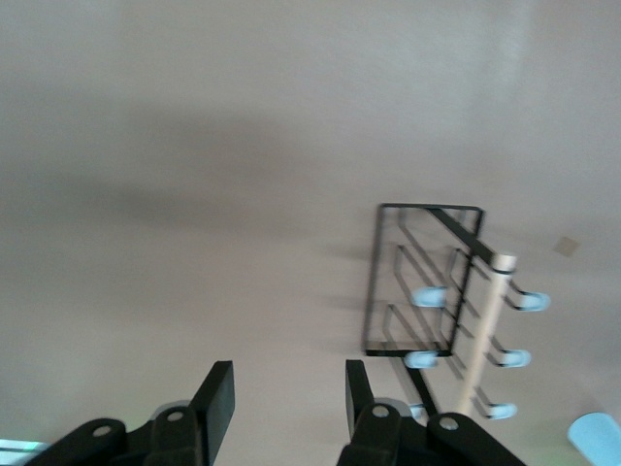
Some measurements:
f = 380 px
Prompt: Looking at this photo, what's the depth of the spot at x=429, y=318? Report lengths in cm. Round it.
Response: Around 54 cm

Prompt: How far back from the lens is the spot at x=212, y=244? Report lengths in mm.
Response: Around 479 mm

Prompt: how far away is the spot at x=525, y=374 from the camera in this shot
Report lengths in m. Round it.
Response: Around 0.59 m

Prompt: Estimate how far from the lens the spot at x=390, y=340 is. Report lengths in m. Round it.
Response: Around 0.55 m

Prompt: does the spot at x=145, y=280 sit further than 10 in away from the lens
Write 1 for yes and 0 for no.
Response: 1

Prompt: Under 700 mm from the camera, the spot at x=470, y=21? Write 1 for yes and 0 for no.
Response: 1

